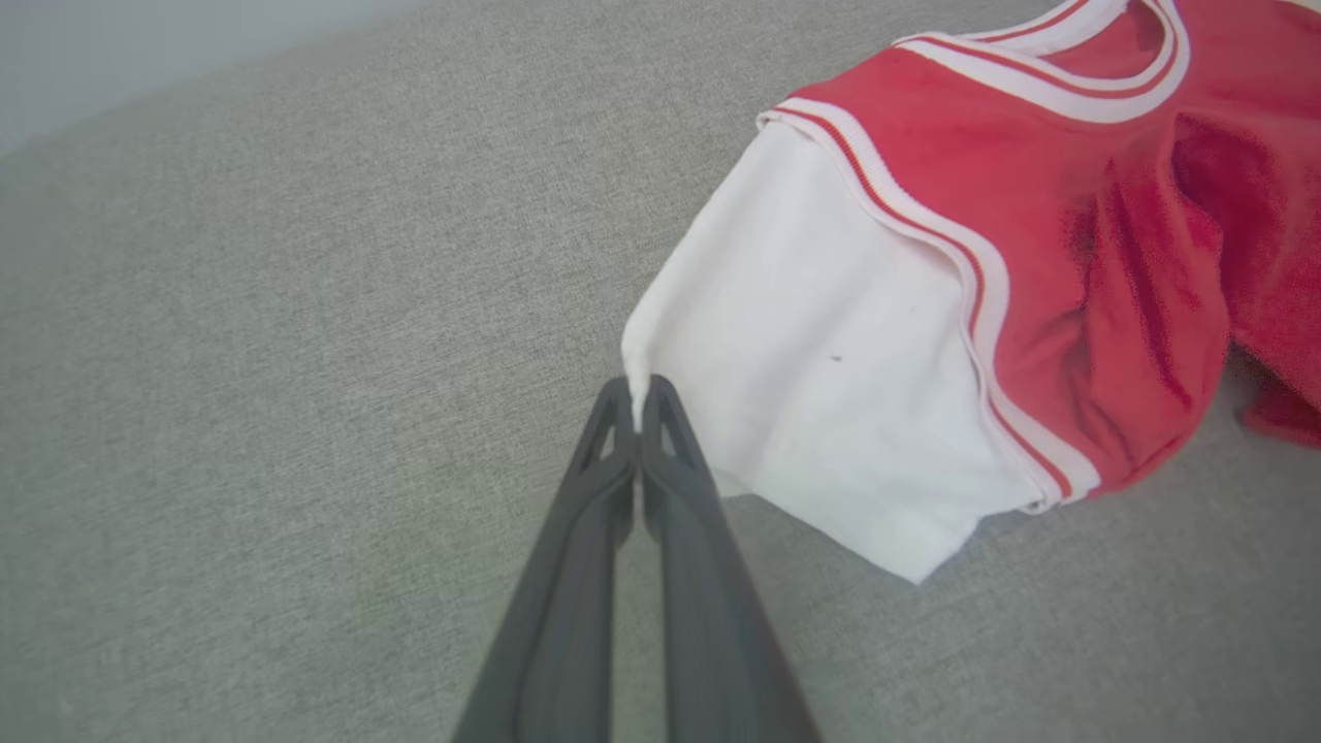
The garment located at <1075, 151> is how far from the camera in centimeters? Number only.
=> 18.3
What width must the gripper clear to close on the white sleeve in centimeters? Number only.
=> 11.9
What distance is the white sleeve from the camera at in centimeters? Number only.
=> 14.9
